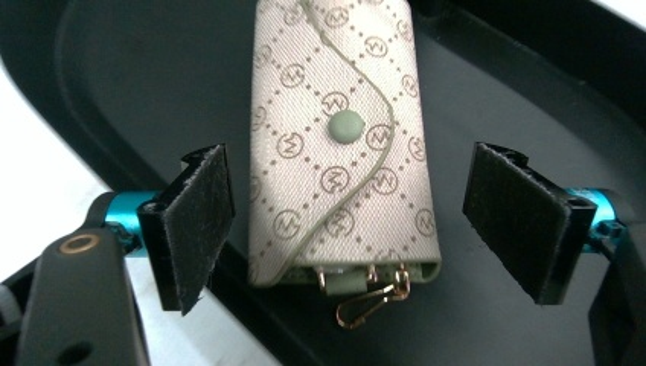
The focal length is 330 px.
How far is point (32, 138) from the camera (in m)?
0.138
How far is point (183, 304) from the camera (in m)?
0.073
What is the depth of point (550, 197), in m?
0.068
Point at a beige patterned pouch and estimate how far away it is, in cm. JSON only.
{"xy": [342, 220], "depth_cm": 9.4}
